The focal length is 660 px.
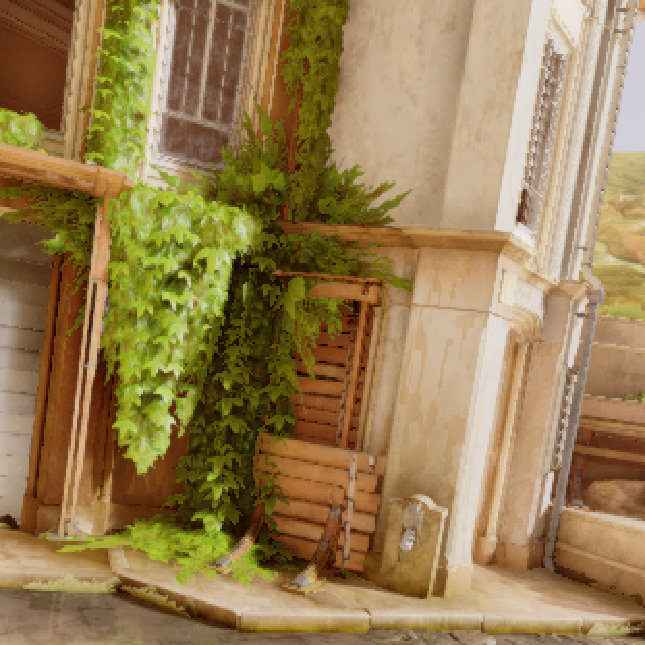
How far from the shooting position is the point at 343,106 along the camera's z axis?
9.64m

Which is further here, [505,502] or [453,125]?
[505,502]

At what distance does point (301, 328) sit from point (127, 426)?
8.72ft

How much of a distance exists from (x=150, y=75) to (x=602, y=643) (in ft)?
29.8

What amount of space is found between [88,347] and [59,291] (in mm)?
838

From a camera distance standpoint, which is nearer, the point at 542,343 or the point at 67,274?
the point at 67,274

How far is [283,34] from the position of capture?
9748 millimetres

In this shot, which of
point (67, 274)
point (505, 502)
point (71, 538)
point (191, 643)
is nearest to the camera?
point (191, 643)

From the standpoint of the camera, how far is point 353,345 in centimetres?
911

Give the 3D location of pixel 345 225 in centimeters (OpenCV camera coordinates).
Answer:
(28, -118, 902)

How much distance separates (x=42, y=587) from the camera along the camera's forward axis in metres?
6.56

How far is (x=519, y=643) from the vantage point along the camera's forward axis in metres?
7.13

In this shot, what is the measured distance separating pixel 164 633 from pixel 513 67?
7685mm

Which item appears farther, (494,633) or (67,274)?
(67,274)

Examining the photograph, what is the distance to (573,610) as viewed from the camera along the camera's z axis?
8.24 metres

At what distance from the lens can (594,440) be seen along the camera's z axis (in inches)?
479

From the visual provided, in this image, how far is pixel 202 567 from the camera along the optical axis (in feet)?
25.0

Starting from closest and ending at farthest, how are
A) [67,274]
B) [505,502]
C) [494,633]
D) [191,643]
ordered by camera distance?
[191,643] < [494,633] < [67,274] < [505,502]

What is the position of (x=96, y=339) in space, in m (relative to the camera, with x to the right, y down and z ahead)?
(-2.87, 0.26, 8.38)

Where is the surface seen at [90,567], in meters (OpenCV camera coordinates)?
(-2.66, 2.80, 7.13)

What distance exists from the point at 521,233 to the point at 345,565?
17.8 feet

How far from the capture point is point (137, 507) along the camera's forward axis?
893cm

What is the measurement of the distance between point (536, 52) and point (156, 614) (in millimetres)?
8115
